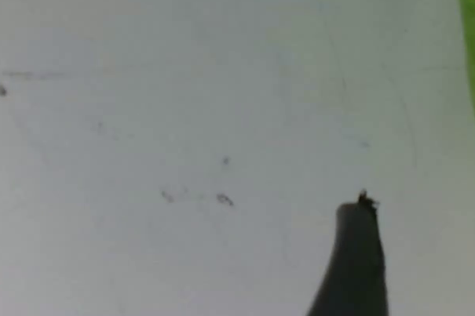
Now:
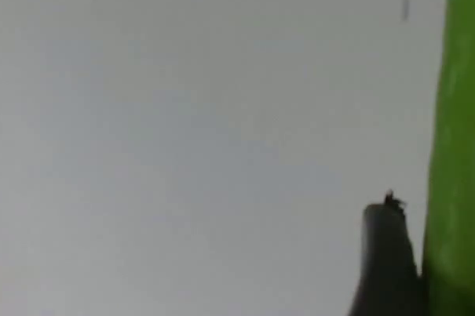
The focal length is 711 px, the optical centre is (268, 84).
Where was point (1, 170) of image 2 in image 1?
out of view
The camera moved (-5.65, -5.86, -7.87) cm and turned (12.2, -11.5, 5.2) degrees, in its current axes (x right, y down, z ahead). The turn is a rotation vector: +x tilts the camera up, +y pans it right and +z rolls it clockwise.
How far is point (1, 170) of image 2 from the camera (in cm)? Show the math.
Same point in image 1: out of view, so can't triangulate
Estimated depth ≈ 27.4 cm
